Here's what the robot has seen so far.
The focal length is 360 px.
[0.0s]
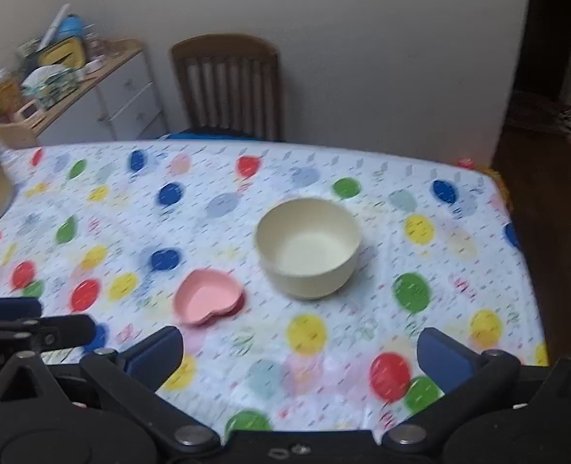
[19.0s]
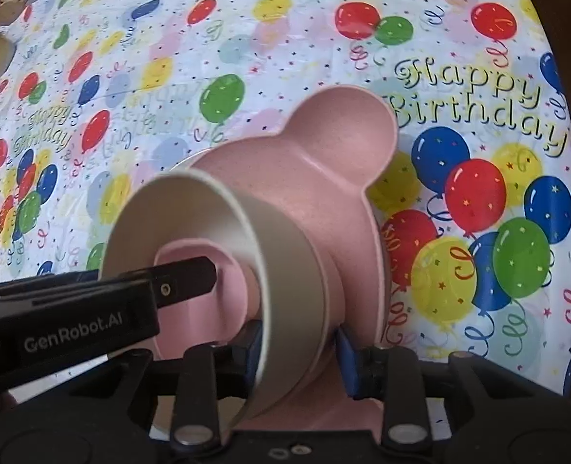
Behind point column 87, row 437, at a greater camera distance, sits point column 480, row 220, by 16.2 cm.
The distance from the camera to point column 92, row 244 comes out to 30.8 cm.
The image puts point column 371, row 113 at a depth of 19.5 cm.
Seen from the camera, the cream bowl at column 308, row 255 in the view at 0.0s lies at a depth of 41.8 cm.
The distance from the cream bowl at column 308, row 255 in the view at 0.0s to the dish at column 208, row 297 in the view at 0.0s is 12.3 cm.
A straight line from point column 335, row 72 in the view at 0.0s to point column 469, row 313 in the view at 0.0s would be 95.1 cm long.
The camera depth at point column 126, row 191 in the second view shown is 30.7 cm.
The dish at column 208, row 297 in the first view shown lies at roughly 38.6 cm from the camera.
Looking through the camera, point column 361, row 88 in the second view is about 19.6 cm away.
